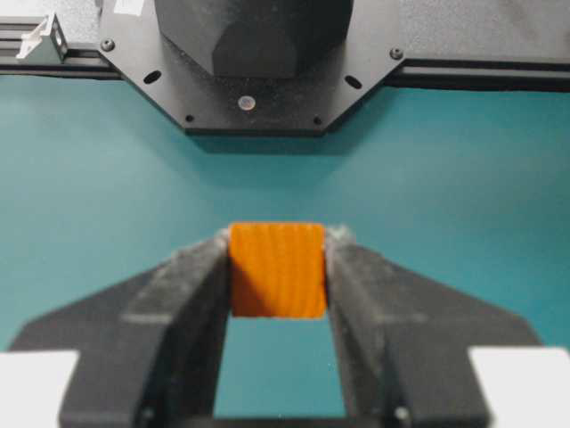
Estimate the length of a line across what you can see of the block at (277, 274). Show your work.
Physical size: about 2.4 cm
Edges: (277, 222), (277, 317)
Size in the image = 317 - 222 = 95 px
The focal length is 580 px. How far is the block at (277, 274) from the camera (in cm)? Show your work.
Distance from the camera = focal length * physical size / size in the image = 580 * 2.4 / 95 = 14.7 cm
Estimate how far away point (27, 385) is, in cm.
6.8
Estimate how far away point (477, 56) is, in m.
0.359
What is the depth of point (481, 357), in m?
0.074
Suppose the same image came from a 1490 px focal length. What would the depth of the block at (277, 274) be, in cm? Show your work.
Distance from the camera = focal length * physical size / size in the image = 1490 * 2.4 / 95 = 37.6 cm
